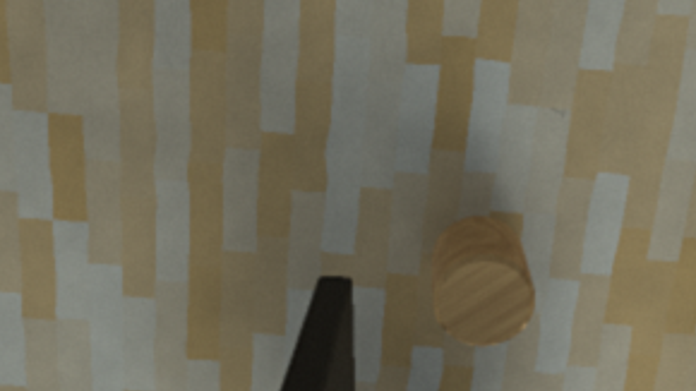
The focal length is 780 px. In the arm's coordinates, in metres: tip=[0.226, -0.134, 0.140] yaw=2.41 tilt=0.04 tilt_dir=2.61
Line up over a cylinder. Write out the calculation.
Cylinder: pixel (481, 282)
Going straight down, the gripper lands at: (497, 180)
Offset right in the picture ≈ -0.006 m
Offset up in the picture ≈ -0.016 m
Picture right, in the arm's axes = (cos(yaw), sin(yaw)) = (cos(2.41), sin(2.41)) = (-0.744, 0.668)
Picture up, in the arm's axes = (-sin(yaw), cos(yaw)) = (-0.668, -0.744)
Move = offset right * picture right + offset up * picture up = -0.006 * (-0.744, 0.668) + (-0.016) * (-0.668, -0.744) = (0.015, 0.008) m
New position = tip + move = (0.226, -0.134) + (0.015, 0.008) = (0.241, -0.126) m
Length of the move = sqrt(0.015^2 + 0.008^2) = 0.017 m
Lined up already (within 0.02 m)? 0.017 < 0.02, so yes
